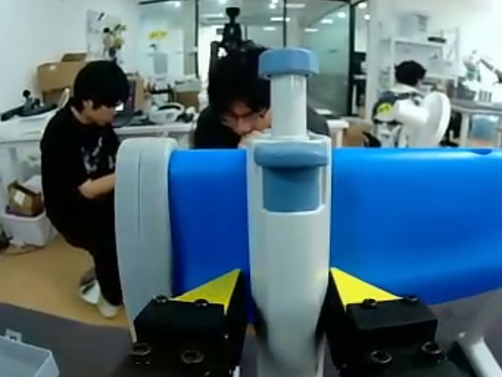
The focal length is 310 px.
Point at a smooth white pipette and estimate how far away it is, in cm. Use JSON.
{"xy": [289, 256], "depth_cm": 8.2}
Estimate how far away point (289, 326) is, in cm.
8.4
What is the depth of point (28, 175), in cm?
204.2
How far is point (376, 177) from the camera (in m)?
0.11
